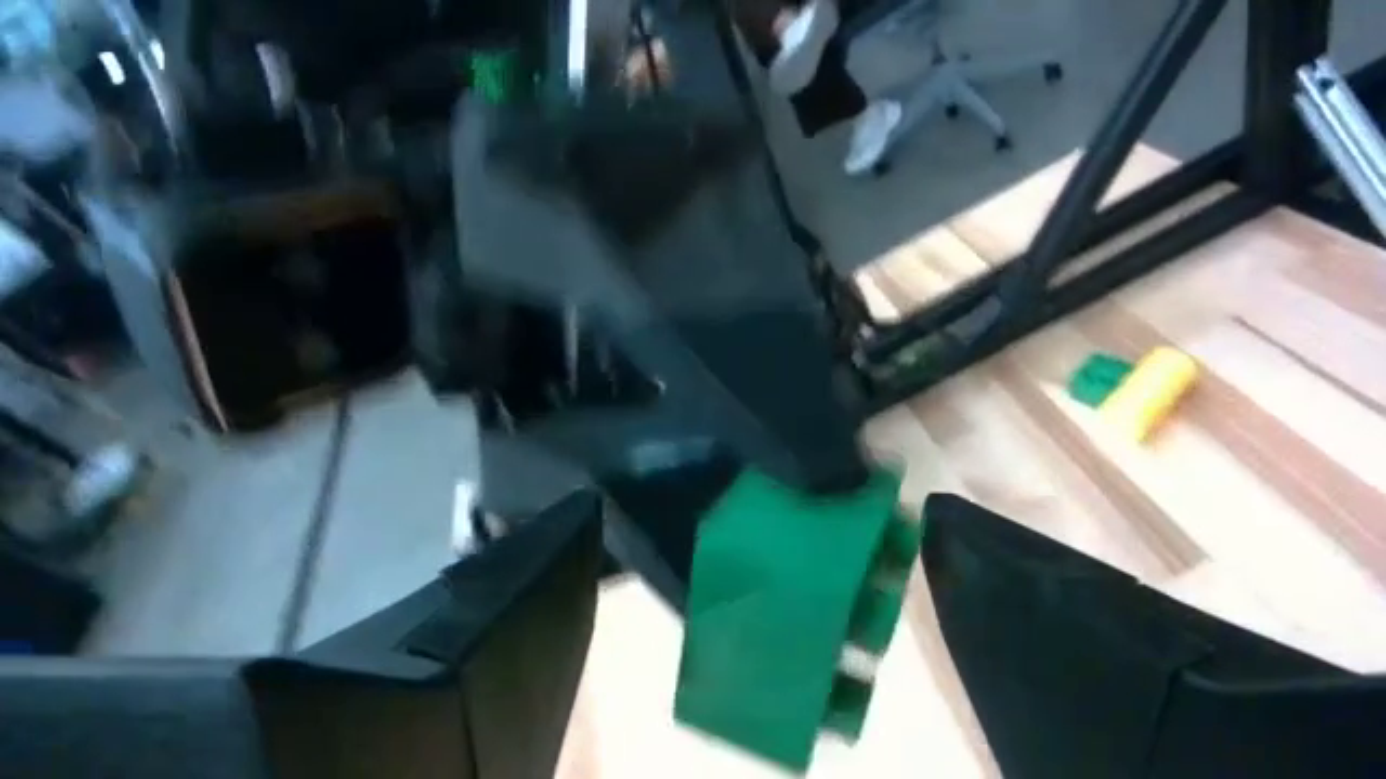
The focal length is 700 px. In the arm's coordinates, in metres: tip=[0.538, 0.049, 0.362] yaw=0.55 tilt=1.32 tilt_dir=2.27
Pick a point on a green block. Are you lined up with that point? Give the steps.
Green block: pixel (802, 559)
Spot straight below the gripper: (764, 517)
Gap right in the picture ~ 0.009 m
Gap up in the picture ~ -0.020 m
Picture right, in the arm's axes = (cos(yaw), sin(yaw)) = (cos(0.55), sin(0.55)) = (0.853, 0.523)
Picture up, in the arm's axes = (-sin(yaw), cos(yaw)) = (-0.523, 0.853)
Move = gap right * picture right + gap up * picture up = 0.009 * (0.853, 0.523) + (-0.020) * (-0.523, 0.853) = (0.018, -0.012) m
Goal = tip + move = (0.538, 0.049) + (0.018, -0.012) = (0.556, 0.037) m
Distance to move = sqrt(0.018**2 + (-0.012)**2) = 0.022 m
Lined up (within 0.02 m)? 0.022 >= 0.02, so no
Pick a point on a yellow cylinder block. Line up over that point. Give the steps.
Yellow cylinder block: pixel (1142, 401)
Spot straight below the gripper: (764, 517)
Gap right in the picture ~ 0.143 m
Gap up in the picture ~ 0.279 m
Picture right, in the arm's axes = (cos(yaw), sin(yaw)) = (cos(0.55), sin(0.55)) = (0.853, 0.523)
Picture up, in the arm's axes = (-sin(yaw), cos(yaw)) = (-0.523, 0.853)
Move = gap right * picture right + gap up * picture up = 0.143 * (0.853, 0.523) + 0.279 * (-0.523, 0.853) = (-0.024, 0.313) m
Goal = tip + move = (0.538, 0.049) + (-0.024, 0.313) = (0.514, 0.362) m
Distance to move = sqrt((-0.024)**2 + 0.313**2) = 0.314 m
Already lined up (within 0.02 m)? 0.314 >= 0.02, so no
